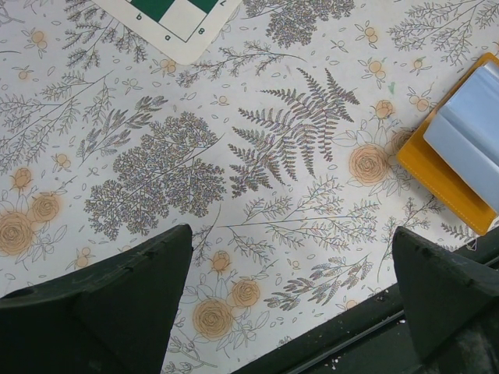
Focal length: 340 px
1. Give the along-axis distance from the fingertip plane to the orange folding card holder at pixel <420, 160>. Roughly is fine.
Roughly 13 centimeters.
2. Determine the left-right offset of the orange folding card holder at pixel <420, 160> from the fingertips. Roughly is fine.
About 11 centimeters right.
